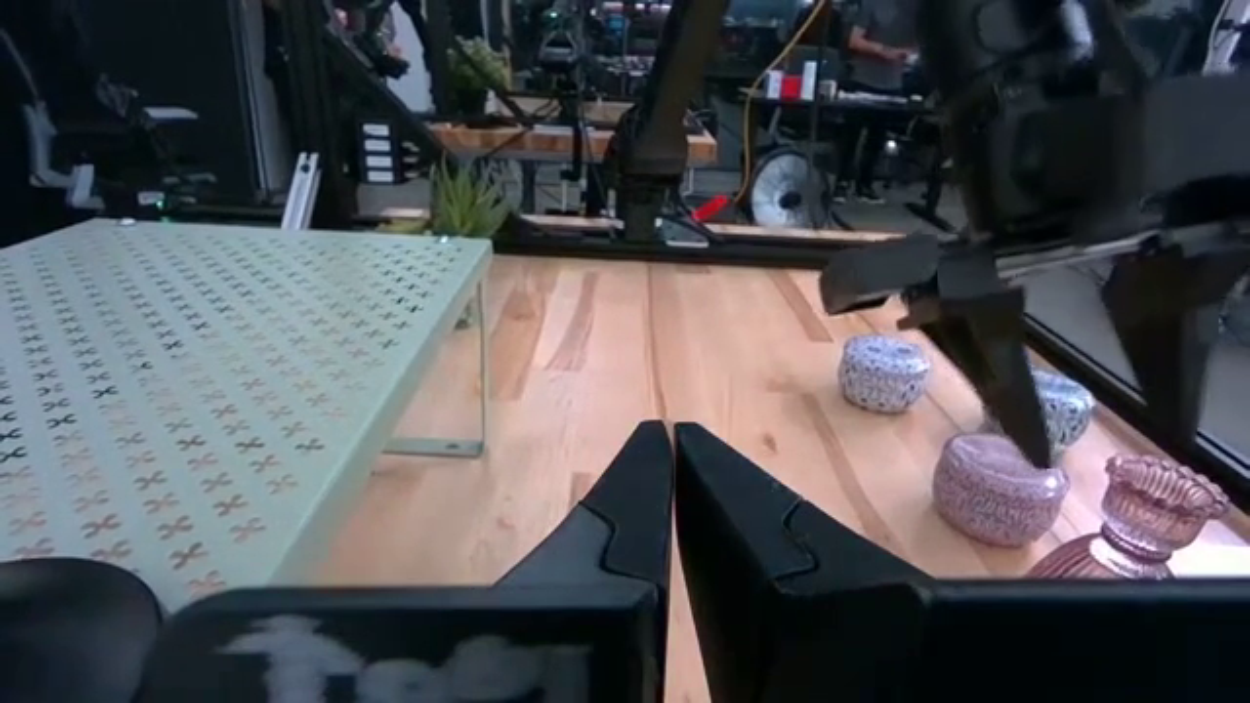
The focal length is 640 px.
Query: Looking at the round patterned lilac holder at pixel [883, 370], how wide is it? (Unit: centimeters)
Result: roughly 6.0 cm
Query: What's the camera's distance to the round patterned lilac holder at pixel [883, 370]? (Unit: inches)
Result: roughly 17.7 in
